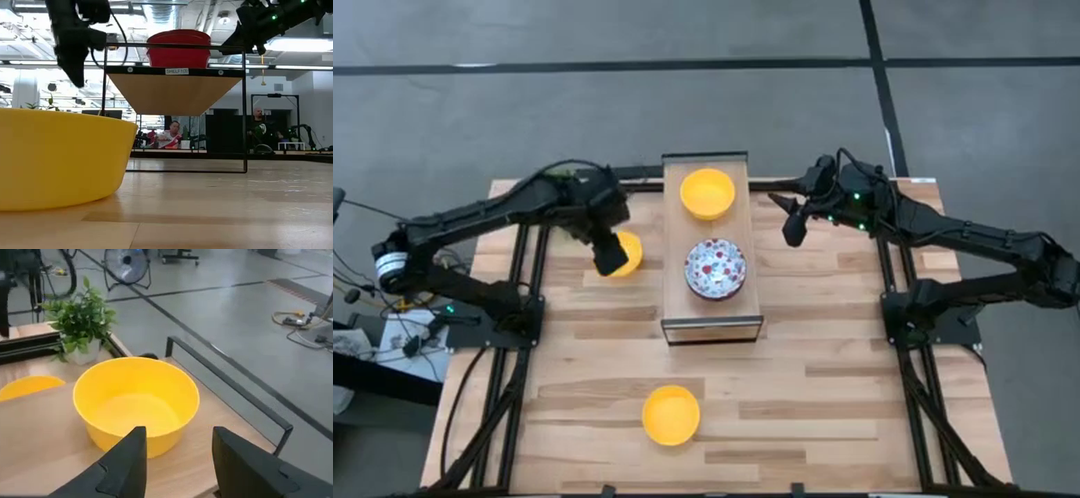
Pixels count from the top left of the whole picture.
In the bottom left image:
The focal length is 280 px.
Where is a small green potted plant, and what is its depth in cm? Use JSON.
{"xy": [82, 318], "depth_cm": 58.0}
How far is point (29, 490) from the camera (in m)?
0.23
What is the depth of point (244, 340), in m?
2.54
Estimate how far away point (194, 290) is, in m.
3.39
